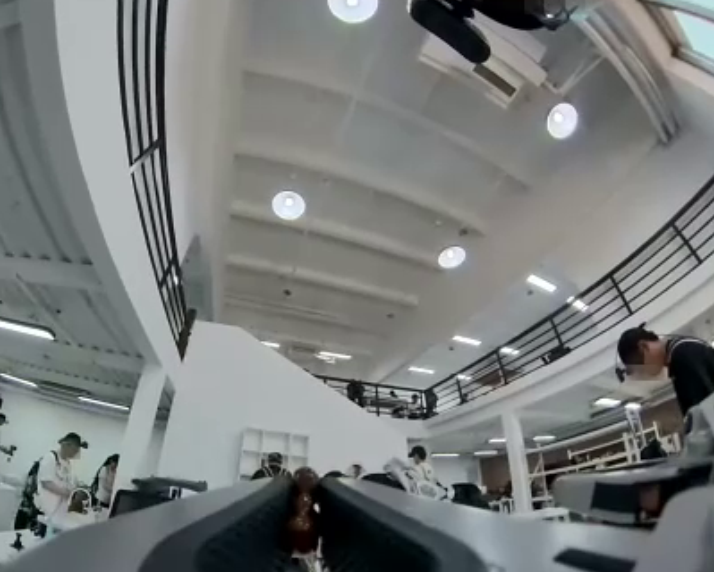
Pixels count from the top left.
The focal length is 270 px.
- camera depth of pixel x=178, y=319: 386 centimetres
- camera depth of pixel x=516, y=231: 618 centimetres
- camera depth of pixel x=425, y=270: 792 centimetres
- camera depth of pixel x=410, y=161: 548 centimetres
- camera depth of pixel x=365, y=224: 669 centimetres
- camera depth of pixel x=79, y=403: 380 centimetres
